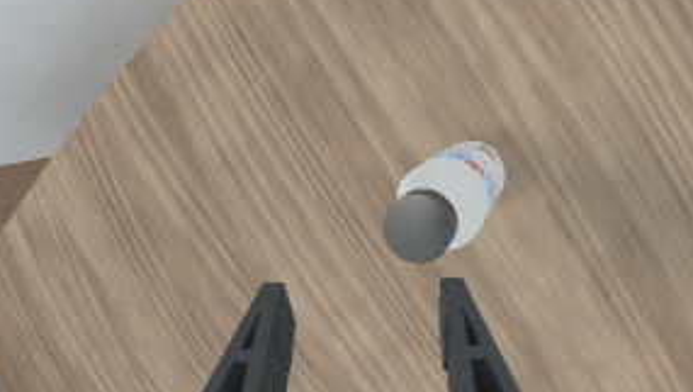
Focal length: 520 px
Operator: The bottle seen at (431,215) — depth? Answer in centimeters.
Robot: About 20.9 centimeters
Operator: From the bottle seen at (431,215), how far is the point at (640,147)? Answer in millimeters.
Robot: About 173 millimeters
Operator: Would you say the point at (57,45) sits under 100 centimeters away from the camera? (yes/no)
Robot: Yes
